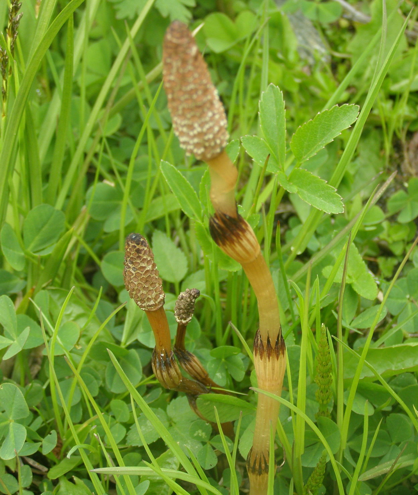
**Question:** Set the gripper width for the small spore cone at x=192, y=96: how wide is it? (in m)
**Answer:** 0.01

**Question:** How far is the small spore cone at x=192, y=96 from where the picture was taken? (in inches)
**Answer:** 6

